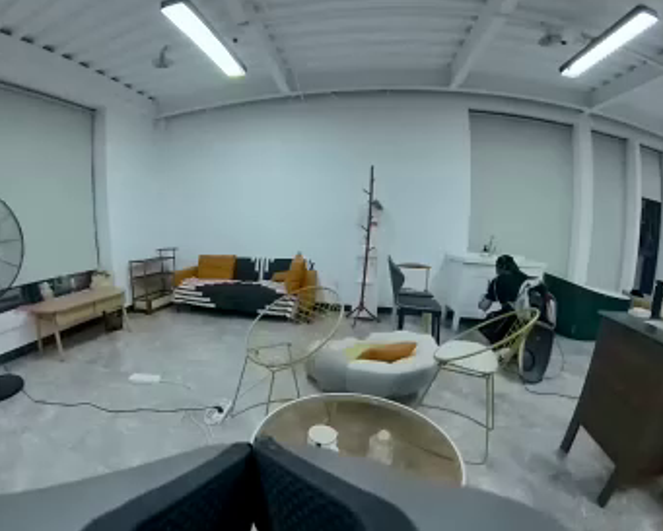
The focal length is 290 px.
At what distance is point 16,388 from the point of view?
46.08 inches

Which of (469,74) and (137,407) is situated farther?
(469,74)

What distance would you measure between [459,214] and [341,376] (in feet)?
8.915

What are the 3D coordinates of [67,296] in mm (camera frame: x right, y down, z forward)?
(-2591, 255, 2166)

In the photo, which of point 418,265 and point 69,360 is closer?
point 69,360

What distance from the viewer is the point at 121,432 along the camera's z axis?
1.136 m

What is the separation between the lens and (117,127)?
2.826 metres

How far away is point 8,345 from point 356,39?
14.110 ft

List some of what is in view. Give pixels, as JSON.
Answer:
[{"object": "dark cabinet", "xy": [644, 370]}]

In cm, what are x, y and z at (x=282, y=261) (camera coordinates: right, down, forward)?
(-60.4, -5.4, 371.3)

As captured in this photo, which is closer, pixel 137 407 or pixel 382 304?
pixel 137 407

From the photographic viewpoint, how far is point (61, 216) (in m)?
2.276

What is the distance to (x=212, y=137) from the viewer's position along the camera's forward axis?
3612mm

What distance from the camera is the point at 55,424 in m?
1.030

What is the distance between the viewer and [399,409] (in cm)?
98.5

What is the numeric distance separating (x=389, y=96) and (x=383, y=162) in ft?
2.731

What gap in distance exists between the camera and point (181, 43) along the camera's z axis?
2320mm

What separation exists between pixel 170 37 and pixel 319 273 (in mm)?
3054
